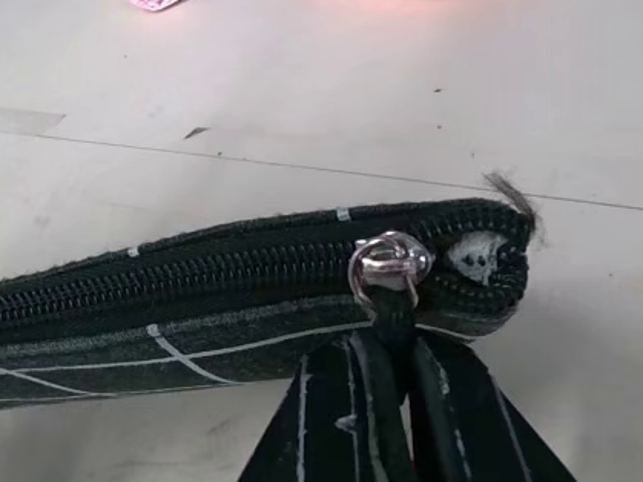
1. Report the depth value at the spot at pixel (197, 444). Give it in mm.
215 mm
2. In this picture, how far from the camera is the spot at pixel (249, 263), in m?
0.093 m
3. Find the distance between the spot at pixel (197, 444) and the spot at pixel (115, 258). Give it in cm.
13.4 cm
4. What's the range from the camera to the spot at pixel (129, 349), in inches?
4.2 in
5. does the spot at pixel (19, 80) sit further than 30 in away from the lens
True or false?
false
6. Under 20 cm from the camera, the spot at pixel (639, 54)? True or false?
false
